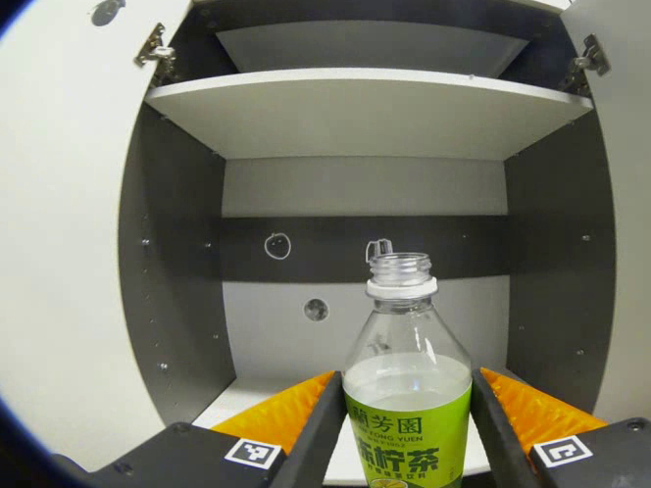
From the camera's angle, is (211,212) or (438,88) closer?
(438,88)

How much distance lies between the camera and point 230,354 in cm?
51.2

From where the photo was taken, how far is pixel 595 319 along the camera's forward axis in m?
0.240

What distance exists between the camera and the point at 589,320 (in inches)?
9.83

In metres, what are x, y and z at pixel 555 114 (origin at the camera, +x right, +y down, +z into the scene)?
(0.258, -0.174, 0.262)

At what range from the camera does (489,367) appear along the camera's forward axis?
468 millimetres

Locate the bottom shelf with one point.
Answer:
[241,403]

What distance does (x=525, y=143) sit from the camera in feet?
1.220

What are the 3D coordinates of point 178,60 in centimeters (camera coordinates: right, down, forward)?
(-19.6, -23.6, 28.7)

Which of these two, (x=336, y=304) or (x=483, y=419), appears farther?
(x=336, y=304)

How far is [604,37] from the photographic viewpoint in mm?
152

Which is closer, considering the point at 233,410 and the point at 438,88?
the point at 438,88

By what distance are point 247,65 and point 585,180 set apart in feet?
1.831

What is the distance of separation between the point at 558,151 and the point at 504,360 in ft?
1.373

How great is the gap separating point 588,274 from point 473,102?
0.260 meters

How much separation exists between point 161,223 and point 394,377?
13.00 inches

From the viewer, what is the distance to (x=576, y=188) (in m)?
0.274

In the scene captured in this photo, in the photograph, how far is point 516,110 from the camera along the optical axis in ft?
0.901
